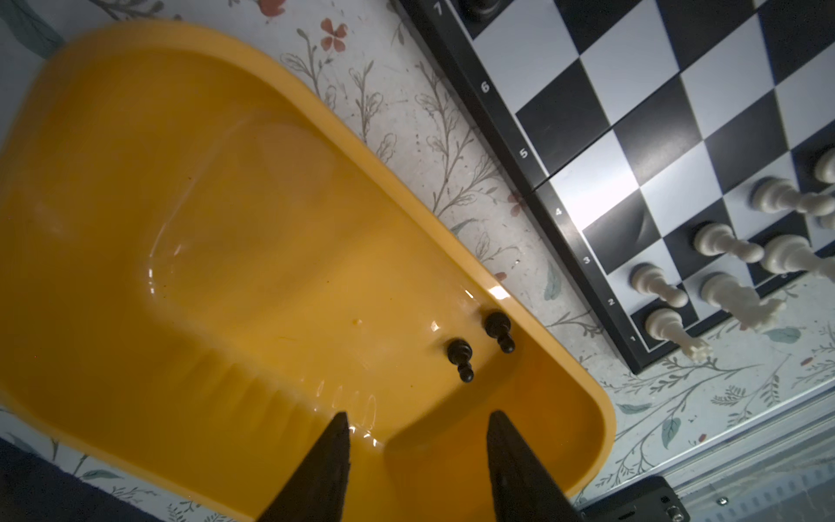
How must the square black-and-silver chequered chessboard at (639, 105) translate in the camera frame (left/right, up/down, forward/back) to arrive where the yellow tray at (236, 287) is?
1: right: 0.199 m, down: 0.078 m and forward: 0.035 m
2: left: 0.199 m, up: 0.078 m and forward: 0.035 m
3: left: 0.199 m, down: 0.078 m and forward: 0.035 m
4: right: 0.199 m, up: 0.078 m and forward: 0.035 m
3

If the gripper's fingertips can go 0.22 m, is the black plastic chessman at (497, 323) close enough to reach in a straight line?
1: No
2: Yes
2

